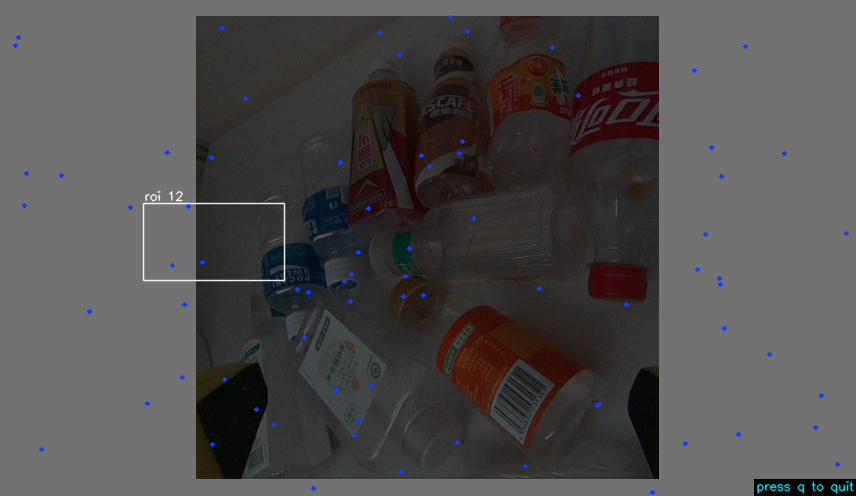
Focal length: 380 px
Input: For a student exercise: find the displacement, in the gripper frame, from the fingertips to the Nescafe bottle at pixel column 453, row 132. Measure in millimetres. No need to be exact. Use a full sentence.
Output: The fingertips need to go 5 mm right, 23 mm up and 214 mm forward.
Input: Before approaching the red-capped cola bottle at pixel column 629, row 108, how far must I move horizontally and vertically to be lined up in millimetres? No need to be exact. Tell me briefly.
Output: I'd say 96 mm right and 49 mm up.
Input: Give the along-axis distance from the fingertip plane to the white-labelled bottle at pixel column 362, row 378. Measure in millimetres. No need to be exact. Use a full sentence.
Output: The white-labelled bottle at pixel column 362, row 378 is 135 mm ahead.
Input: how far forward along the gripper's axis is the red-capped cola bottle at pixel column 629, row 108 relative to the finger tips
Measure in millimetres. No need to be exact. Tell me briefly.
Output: Something like 142 mm.
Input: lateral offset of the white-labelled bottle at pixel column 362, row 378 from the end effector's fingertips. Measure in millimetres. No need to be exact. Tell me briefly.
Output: That's 61 mm left.
